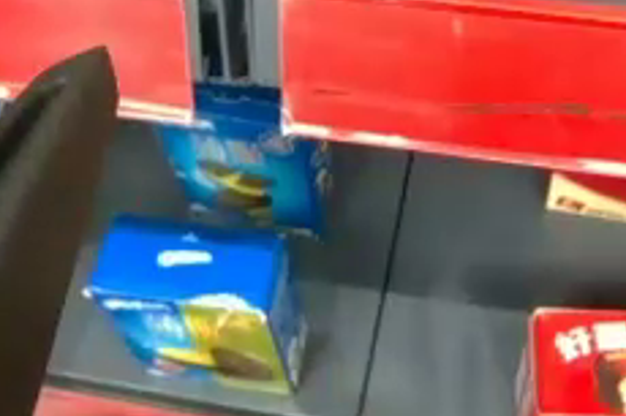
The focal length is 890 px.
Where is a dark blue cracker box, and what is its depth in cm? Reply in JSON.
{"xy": [254, 172], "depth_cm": 51.5}
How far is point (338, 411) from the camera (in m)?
0.514
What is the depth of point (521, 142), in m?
0.204
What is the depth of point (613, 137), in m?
0.199
